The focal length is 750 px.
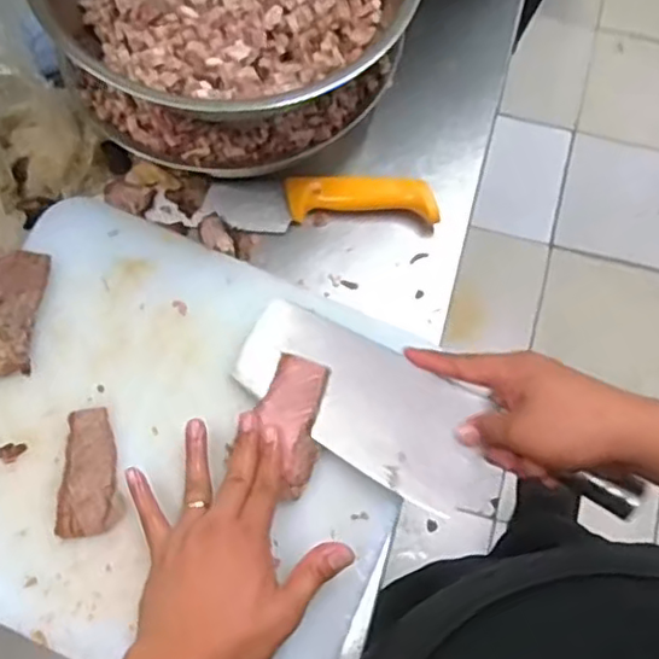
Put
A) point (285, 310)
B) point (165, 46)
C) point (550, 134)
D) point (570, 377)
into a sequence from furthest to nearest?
point (550, 134), point (285, 310), point (165, 46), point (570, 377)

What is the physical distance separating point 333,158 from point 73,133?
0.24 metres

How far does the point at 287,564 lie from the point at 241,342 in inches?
7.56

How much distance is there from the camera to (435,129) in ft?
2.47

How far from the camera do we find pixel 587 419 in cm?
48.0

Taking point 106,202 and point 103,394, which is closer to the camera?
point 103,394

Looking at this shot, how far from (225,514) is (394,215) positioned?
32.1 cm

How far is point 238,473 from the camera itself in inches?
22.48

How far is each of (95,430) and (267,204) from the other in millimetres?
255

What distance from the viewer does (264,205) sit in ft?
2.30

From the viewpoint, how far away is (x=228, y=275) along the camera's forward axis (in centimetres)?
66.6

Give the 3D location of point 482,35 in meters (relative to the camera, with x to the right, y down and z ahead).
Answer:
(0.159, -0.305, 0.797)

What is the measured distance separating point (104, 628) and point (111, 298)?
271 mm

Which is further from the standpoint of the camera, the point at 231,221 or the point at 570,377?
the point at 231,221

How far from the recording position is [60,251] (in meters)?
0.67

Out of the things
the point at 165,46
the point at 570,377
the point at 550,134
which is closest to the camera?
the point at 570,377

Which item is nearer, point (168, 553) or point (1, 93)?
point (168, 553)

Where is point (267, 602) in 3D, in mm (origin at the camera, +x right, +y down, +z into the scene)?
(-42, 186, 505)

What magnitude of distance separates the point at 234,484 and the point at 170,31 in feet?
1.15

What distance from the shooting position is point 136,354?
0.65m

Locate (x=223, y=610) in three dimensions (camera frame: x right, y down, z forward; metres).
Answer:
(-0.071, 0.189, 0.500)

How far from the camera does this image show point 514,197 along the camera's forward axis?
1861 mm

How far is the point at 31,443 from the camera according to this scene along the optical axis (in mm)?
611
